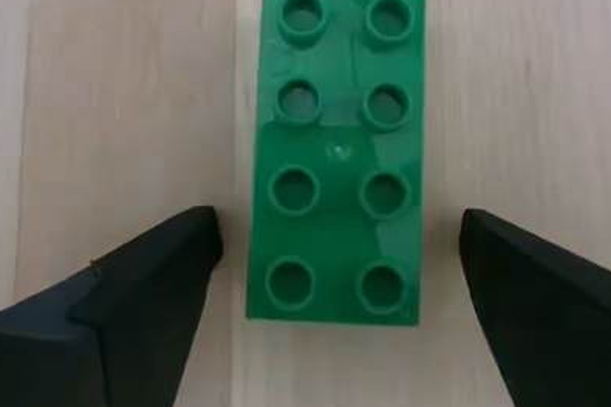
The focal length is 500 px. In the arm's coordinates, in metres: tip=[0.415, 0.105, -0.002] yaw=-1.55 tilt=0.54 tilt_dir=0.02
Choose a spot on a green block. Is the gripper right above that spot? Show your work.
Green block: at (333, 153)
Going straight down, the gripper lands at: (338, 229)
Error right in the image ≈ -0.003 m
Error up in the image ≈ 0.014 m
Image right, in the arm's axes = (cos(yaw), sin(yaw)) = (cos(-1.55), sin(-1.55)) = (0.021, -1.000)
Image up, in the arm's axes = (-sin(yaw), cos(yaw)) = (1.000, 0.021)
Move = error right × image right + error up × image up = -0.003 × (0.021, -1.000) + 0.014 × (1.000, 0.021) = (0.014, 0.003) m
Goal = tip + move = (0.415, 0.105) + (0.014, 0.003) = (0.429, 0.108) m
Length of the move = √(0.014² + 0.003²) = 0.014 m
Lined up (within 0.02 m)? 0.014 < 0.02, so yes
